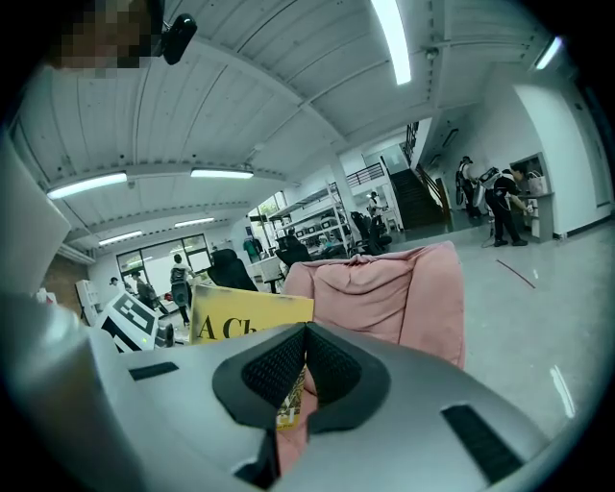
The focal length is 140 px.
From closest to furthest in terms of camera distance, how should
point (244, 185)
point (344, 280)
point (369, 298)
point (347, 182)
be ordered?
point (369, 298) < point (344, 280) < point (347, 182) < point (244, 185)

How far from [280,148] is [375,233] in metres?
2.47

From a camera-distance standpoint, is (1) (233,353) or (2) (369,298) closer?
(1) (233,353)

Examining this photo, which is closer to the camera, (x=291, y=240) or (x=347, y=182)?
(x=291, y=240)

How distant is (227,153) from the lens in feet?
7.00

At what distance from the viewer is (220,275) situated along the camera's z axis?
1345mm

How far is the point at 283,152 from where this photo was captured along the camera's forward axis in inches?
107.69

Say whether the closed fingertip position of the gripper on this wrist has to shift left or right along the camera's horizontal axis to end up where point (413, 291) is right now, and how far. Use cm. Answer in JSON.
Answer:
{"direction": "right", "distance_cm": 26.2}

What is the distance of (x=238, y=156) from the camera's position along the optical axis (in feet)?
7.71

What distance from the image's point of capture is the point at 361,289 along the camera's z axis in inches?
16.51

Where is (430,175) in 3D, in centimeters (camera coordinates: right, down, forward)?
(437.7, -262.2, 387.6)

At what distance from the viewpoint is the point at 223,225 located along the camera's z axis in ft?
16.12

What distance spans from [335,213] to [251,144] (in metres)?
2.03

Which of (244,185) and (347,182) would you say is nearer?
(347,182)

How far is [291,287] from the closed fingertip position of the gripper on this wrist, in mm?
517

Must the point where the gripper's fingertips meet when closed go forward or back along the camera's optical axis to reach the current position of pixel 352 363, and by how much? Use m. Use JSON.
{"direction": "back", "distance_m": 0.050}

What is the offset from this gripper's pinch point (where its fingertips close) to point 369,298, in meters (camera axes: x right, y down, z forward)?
(0.192, 0.093, 0.294)

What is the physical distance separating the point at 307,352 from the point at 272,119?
2.71m

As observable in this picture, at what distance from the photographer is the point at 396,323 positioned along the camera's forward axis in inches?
12.87

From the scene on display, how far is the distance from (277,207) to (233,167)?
222.4 centimetres

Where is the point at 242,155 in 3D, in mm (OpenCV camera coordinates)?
(-1242, -1812, 2367)

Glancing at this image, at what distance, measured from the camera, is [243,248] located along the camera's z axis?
506.6cm

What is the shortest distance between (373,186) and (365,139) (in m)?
2.31

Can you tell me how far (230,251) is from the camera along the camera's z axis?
1.58 m

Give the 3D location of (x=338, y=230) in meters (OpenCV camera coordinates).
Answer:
(0.703, -0.429, 3.178)

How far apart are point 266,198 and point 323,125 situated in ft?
9.00

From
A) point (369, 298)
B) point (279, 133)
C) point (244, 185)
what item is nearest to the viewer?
point (369, 298)
